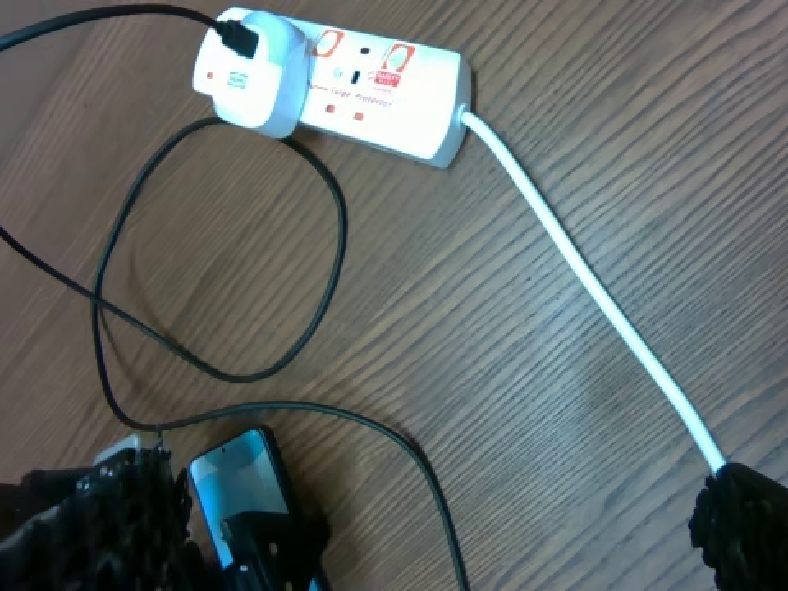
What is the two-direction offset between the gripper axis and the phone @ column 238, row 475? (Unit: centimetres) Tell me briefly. You'd move 14.8 cm to the left and 19.1 cm down.
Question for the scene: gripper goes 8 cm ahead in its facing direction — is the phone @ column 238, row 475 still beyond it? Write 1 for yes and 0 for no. 1
